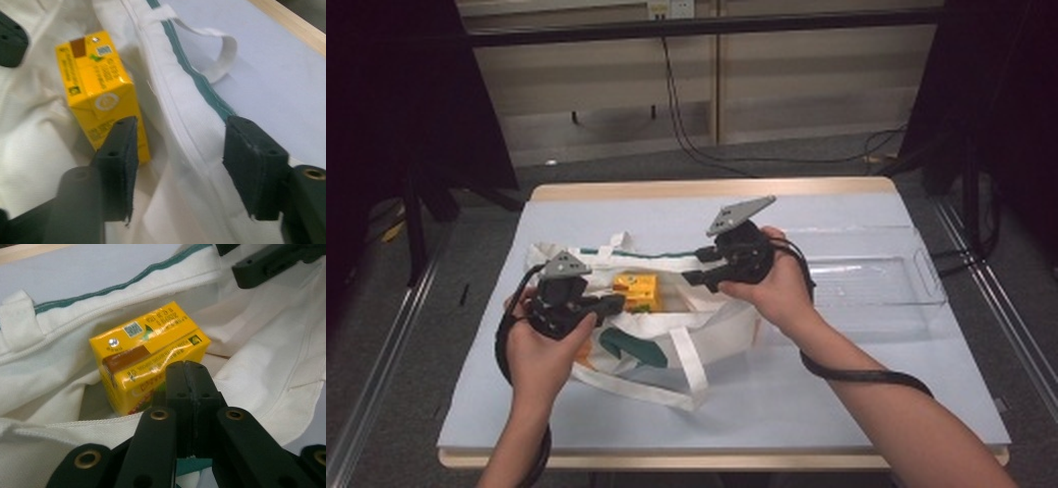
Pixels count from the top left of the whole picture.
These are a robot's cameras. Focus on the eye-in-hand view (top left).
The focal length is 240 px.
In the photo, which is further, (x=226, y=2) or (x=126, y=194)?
(x=226, y=2)

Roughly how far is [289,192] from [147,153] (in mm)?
157

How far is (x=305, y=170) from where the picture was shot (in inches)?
2.62

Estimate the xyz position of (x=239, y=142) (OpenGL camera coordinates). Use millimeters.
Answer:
(27, -7, -83)

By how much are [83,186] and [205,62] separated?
0.929ft

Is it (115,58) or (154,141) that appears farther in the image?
(154,141)

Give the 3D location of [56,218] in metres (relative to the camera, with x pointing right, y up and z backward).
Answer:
(-0.024, -0.021, -0.052)

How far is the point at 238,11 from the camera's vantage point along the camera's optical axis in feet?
1.283

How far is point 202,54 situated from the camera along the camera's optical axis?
0.324 m

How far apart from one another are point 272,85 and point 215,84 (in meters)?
0.070

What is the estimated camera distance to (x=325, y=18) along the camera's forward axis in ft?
4.904

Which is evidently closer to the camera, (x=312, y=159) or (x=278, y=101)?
(x=312, y=159)

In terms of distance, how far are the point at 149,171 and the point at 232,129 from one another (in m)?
0.145

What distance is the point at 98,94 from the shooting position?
0.446ft

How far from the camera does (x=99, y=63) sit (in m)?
0.150

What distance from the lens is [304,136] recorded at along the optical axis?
0.250 m

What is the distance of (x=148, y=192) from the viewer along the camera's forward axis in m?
0.209
